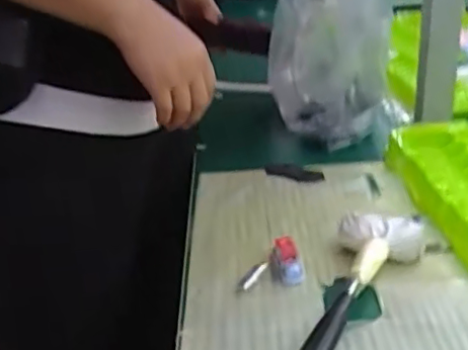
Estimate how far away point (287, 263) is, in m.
0.585
